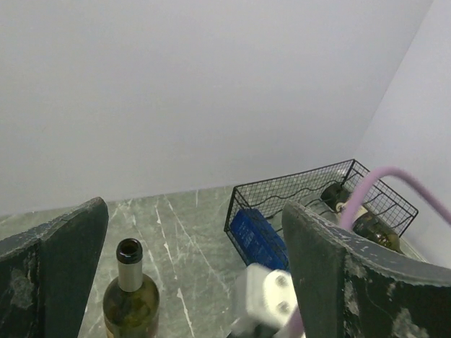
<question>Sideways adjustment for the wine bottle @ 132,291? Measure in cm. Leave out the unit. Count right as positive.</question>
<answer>-8.5</answer>
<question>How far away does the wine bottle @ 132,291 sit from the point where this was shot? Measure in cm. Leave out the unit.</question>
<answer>37.9</answer>
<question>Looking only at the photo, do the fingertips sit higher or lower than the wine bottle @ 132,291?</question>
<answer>higher</answer>
